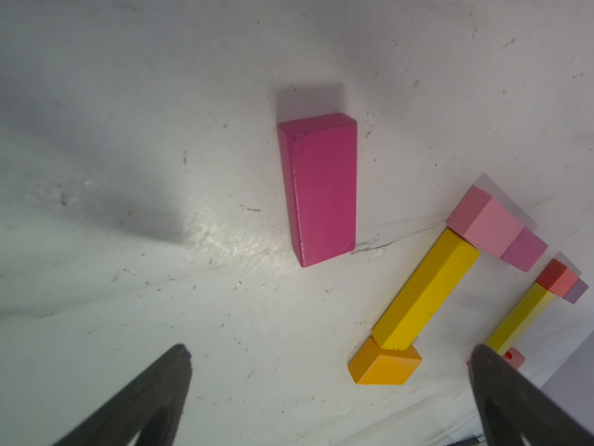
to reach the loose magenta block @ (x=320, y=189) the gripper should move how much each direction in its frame Left: 0.5 centimeters / up: 4.1 centimeters / forward: 4.1 centimeters
